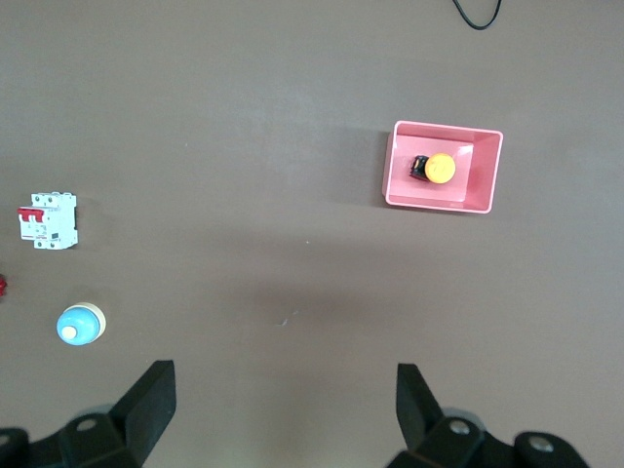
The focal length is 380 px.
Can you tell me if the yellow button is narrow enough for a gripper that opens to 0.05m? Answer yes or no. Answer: Yes.
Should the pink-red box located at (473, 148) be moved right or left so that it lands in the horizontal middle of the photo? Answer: left
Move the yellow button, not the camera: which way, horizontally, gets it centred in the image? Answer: left
